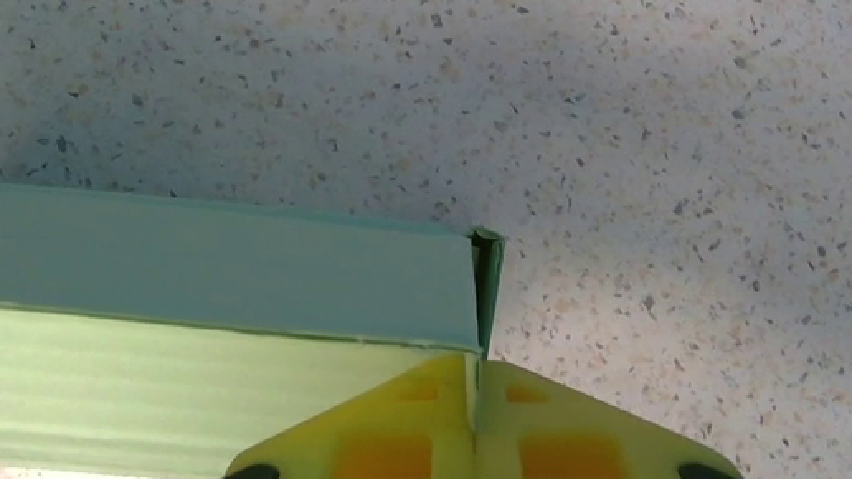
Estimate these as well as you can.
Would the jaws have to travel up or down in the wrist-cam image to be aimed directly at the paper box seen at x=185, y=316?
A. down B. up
B
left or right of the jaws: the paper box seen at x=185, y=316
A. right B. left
B
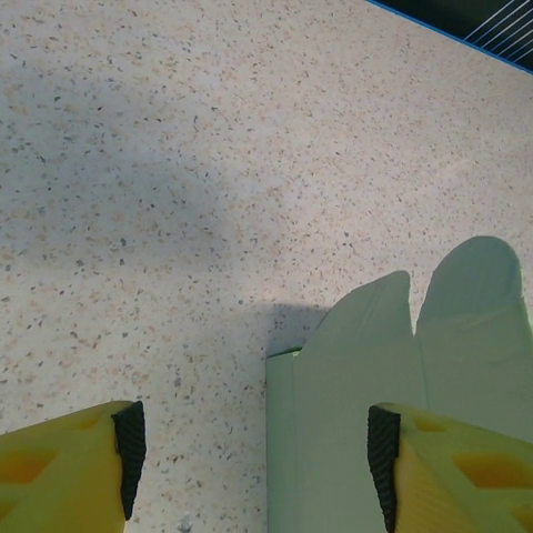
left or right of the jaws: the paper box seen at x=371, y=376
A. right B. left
A
